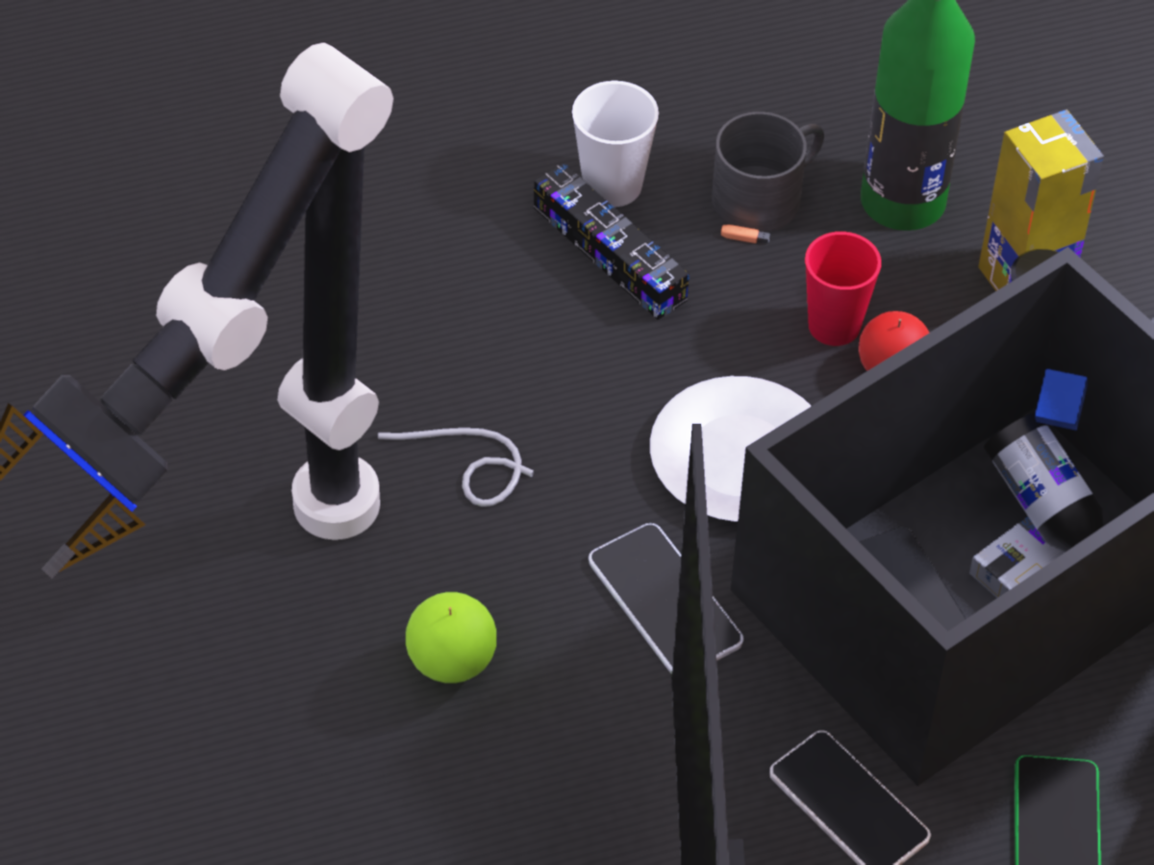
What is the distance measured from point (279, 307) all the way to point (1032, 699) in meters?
0.84

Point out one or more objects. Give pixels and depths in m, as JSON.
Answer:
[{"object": "mug", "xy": [762, 169], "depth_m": 3.020}]

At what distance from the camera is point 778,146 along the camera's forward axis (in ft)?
9.81

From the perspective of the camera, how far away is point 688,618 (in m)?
2.31

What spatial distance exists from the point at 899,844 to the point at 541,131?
898 millimetres

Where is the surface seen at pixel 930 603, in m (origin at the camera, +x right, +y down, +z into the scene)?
(0.323, 0.156, 2.691)

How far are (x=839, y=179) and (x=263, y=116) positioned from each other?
23.59 inches

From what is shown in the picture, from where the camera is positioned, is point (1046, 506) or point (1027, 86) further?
point (1027, 86)

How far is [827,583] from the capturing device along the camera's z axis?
99.80 inches

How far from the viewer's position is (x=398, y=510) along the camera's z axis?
2.76 meters

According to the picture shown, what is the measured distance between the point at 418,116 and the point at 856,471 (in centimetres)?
67.4

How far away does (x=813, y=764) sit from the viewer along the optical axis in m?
2.59

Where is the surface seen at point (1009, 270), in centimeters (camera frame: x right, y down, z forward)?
(42.4, -15.9, 288.6)

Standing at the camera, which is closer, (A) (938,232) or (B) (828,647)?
(B) (828,647)

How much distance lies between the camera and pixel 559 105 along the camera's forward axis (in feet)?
10.09

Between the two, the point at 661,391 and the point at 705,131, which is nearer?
the point at 661,391

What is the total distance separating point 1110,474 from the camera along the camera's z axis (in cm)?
278.5

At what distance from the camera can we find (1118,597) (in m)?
2.59
